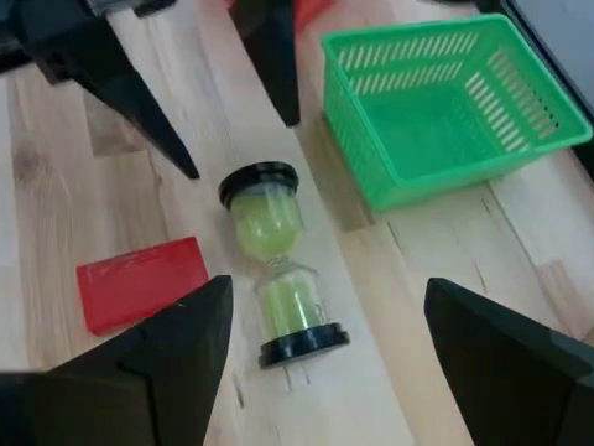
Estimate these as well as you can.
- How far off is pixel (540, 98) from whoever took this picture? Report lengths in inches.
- It's about 11.0 in away.
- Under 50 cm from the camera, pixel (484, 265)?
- yes
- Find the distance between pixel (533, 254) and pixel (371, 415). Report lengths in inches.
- About 6.4 in, straight-line.
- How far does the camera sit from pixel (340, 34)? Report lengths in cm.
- Approximately 24.3 cm.
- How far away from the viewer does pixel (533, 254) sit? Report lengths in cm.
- Estimated at 28.1 cm.
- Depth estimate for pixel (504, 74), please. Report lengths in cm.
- Estimated at 29.9 cm.
